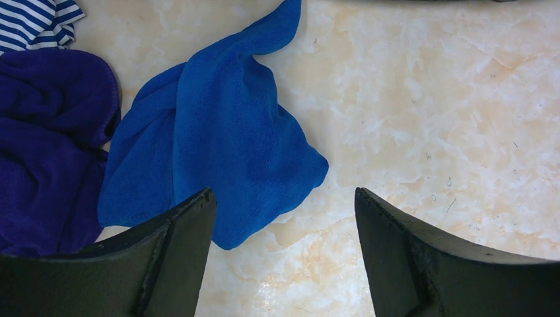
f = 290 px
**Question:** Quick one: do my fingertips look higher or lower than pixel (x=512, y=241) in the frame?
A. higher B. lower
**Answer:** A. higher

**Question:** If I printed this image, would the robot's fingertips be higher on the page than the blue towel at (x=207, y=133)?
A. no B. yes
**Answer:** A. no

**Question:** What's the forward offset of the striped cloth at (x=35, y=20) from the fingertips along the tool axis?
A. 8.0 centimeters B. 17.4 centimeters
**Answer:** B. 17.4 centimeters

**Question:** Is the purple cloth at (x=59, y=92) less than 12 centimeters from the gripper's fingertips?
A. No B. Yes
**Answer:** A. No

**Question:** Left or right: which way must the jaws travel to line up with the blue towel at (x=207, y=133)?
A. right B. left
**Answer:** B. left

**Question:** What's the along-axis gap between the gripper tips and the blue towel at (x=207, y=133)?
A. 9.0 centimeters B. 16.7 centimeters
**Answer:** A. 9.0 centimeters

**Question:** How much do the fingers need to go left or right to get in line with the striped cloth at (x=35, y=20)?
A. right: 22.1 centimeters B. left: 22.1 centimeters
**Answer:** B. left: 22.1 centimeters

